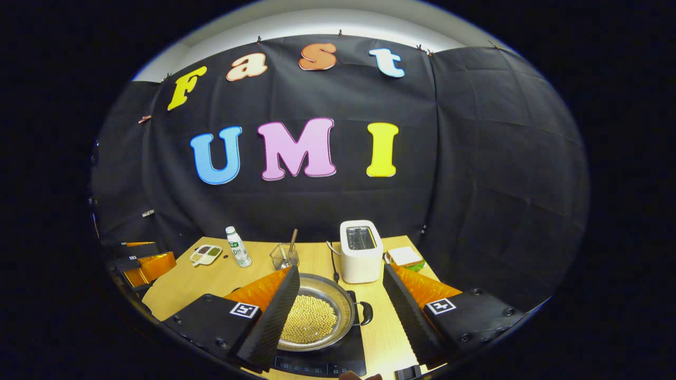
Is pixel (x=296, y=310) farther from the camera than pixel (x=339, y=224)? No.
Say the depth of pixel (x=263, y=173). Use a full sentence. The estimated depth of pixel (x=263, y=173) from the camera is 31.9 inches.
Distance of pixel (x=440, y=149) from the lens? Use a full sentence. The z-distance from the camera to pixel (x=440, y=149) is 33.7 inches.
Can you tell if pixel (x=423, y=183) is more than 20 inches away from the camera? Yes.
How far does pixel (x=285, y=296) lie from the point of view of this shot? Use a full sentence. Pixel (x=285, y=296) appears at a camera distance of 3.7 inches.
